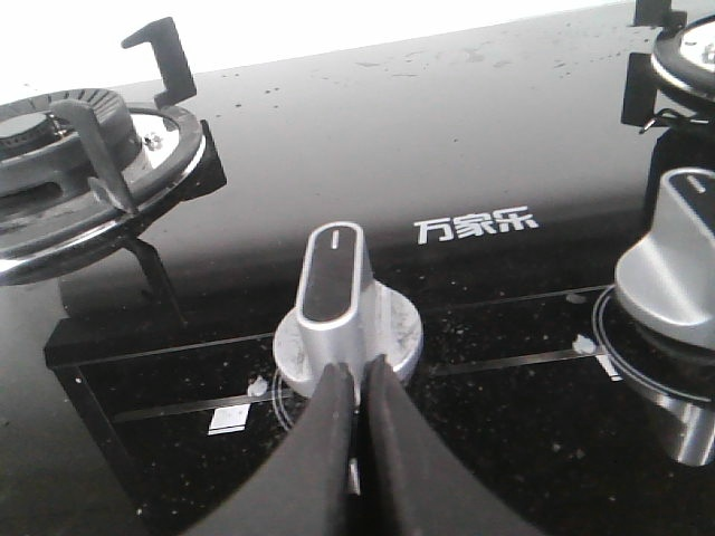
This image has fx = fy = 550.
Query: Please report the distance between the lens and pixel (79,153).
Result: Approximately 27.4 cm.
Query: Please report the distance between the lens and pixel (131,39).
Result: Approximately 34.0 cm.
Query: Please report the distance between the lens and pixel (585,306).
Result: Approximately 17.8 cm.
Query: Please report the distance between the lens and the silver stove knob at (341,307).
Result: Approximately 13.3 cm.
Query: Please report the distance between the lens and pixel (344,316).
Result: Approximately 13.0 cm.
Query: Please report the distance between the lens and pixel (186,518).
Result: Approximately 13.9 cm.
